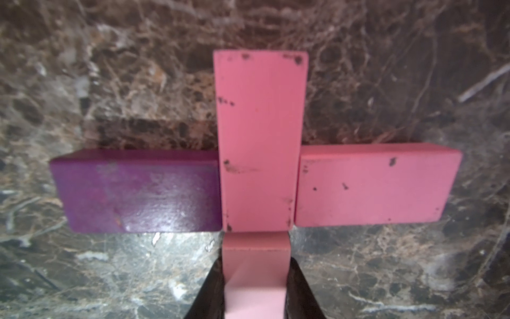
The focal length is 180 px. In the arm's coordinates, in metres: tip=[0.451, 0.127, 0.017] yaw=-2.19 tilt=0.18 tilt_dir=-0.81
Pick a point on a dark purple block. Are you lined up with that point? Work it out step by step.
Dark purple block: pixel (133, 191)
Where the gripper would land: (253, 266)
Gap right in the picture ≈ -0.046 m
Gap up in the picture ≈ 0.047 m
Picture right, in the arm's axes = (cos(yaw), sin(yaw)) = (cos(-2.19), sin(-2.19)) = (-0.580, -0.814)
Picture up, in the arm's axes = (-sin(yaw), cos(yaw)) = (0.814, -0.580)
Move = gap right × picture right + gap up × picture up = -0.046 × (-0.580, -0.814) + 0.047 × (0.814, -0.580) = (0.065, 0.010) m
New position = tip + move = (0.451, 0.127) + (0.065, 0.010) = (0.516, 0.137) m
Length of the move = √(0.065² + 0.010²) = 0.066 m
Lined up (within 0.02 m)? 0.066 ≥ 0.02, so no
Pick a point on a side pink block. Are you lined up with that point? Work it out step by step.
Side pink block: pixel (374, 183)
Where the gripper would land: (253, 266)
Gap right in the picture ≈ 0.046 m
Gap up in the picture ≈ 0.050 m
Picture right, in the arm's axes = (cos(yaw), sin(yaw)) = (cos(-2.19), sin(-2.19)) = (-0.580, -0.814)
Picture up, in the arm's axes = (-sin(yaw), cos(yaw)) = (0.814, -0.580)
Move = gap right × picture right + gap up × picture up = 0.046 × (-0.580, -0.814) + 0.050 × (0.814, -0.580) = (0.014, -0.066) m
New position = tip + move = (0.451, 0.127) + (0.014, -0.066) = (0.465, 0.061) m
Length of the move = √(0.014² + (-0.066)²) = 0.067 m
Lined up (within 0.02 m)? 0.067 ≥ 0.02, so no
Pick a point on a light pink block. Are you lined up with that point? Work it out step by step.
Light pink block: pixel (261, 79)
Where the gripper would land: (253, 266)
Gap right in the picture ≈ 0.001 m
Gap up in the picture ≈ 0.083 m
Picture right, in the arm's axes = (cos(yaw), sin(yaw)) = (cos(-2.19), sin(-2.19)) = (-0.580, -0.814)
Picture up, in the arm's axes = (-sin(yaw), cos(yaw)) = (0.814, -0.580)
Move = gap right × picture right + gap up × picture up = 0.001 × (-0.580, -0.814) + 0.083 × (0.814, -0.580) = (0.067, -0.049) m
New position = tip + move = (0.451, 0.127) + (0.067, -0.049) = (0.518, 0.078) m
Length of the move = √(0.067² + (-0.049)²) = 0.083 m
Lined up (within 0.02 m)? 0.083 ≥ 0.02, so no
